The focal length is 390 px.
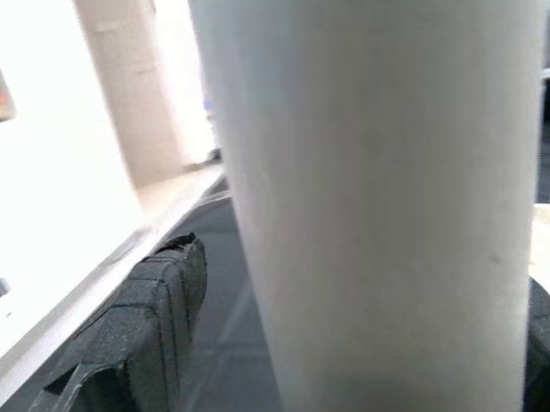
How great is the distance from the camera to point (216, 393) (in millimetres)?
253

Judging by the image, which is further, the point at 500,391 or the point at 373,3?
the point at 500,391

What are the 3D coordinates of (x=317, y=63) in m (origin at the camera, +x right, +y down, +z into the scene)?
(0.004, -0.015, 0.040)

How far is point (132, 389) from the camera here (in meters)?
0.060

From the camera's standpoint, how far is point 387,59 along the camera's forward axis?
1.53 inches

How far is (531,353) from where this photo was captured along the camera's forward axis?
63 millimetres

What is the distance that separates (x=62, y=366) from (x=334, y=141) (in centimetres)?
5.4

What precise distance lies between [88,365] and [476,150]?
0.200 ft

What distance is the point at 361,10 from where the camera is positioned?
0.037 m

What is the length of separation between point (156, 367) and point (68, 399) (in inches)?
0.61

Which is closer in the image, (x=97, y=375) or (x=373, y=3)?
(x=373, y=3)

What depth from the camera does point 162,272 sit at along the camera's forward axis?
7.9cm

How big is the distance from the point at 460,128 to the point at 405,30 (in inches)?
0.45

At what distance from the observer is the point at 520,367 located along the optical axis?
0.060m

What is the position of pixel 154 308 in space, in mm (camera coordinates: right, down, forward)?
(-22, 19, 70)

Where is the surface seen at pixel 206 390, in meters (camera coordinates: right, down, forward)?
(-0.046, 0.122, 0.256)

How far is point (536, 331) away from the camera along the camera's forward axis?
0.209ft

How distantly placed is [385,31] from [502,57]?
13 mm

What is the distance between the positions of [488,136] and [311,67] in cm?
2.0

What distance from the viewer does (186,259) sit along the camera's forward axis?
0.289 ft
